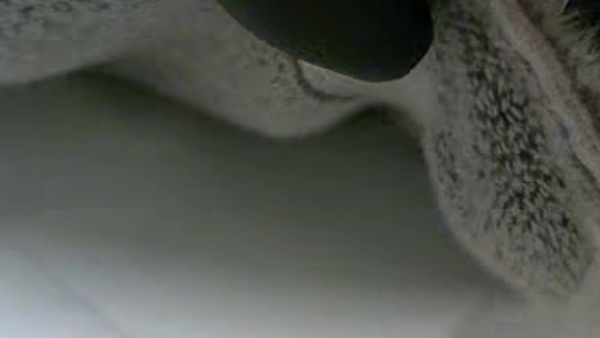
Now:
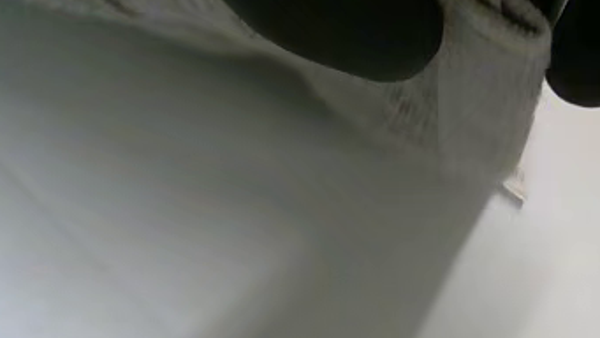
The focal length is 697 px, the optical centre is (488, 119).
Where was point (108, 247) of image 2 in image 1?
out of view
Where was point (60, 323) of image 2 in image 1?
out of view
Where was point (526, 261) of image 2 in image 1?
out of view
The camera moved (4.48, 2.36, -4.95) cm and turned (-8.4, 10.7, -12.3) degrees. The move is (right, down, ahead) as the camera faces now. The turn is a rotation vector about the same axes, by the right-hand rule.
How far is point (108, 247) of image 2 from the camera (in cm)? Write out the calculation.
In image 1: out of view, so can't triangulate
Depth ~ 24.6 cm
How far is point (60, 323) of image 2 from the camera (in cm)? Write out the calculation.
In image 1: out of view, so can't triangulate
Depth ~ 21.9 cm
